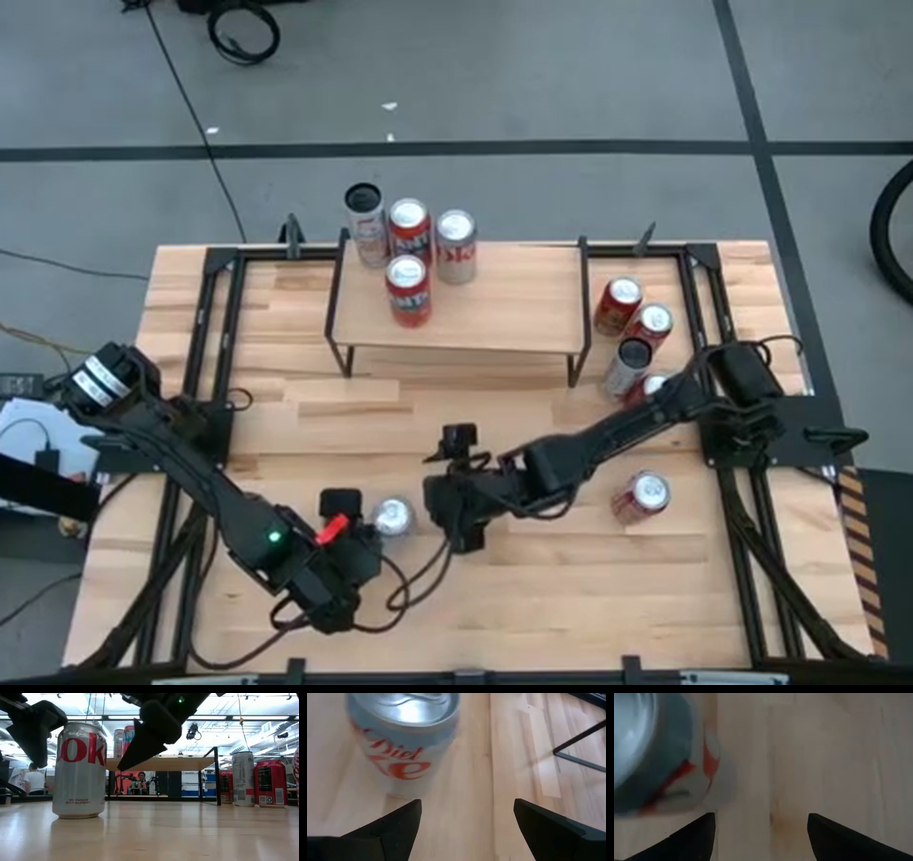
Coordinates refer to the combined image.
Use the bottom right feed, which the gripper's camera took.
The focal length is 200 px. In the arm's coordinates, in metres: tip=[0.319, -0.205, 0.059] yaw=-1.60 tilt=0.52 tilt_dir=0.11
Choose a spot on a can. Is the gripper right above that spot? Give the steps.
Can: pixel (623, 738)
Where the gripper would land: (762, 822)
Error right in the picture ≈ -0.043 m
Error up in the picture ≈ 0.026 m
Picture right, in the arm's axes = (cos(yaw), sin(yaw)) = (cos(-1.60), sin(-1.60)) = (-0.029, -1.000)
Picture up, in the arm's axes = (-sin(yaw), cos(yaw)) = (1.000, -0.029)
Move = error right × picture right + error up × picture up = -0.043 × (-0.029, -1.000) + 0.026 × (1.000, -0.029) = (0.027, 0.042) m
Goal = tip + move = (0.319, -0.205) + (0.027, 0.042) = (0.346, -0.163) m
Distance to move = √(0.027² + 0.042²) = 0.050 m
Lined up (within 0.02 m)? 0.050 ≥ 0.02, so no
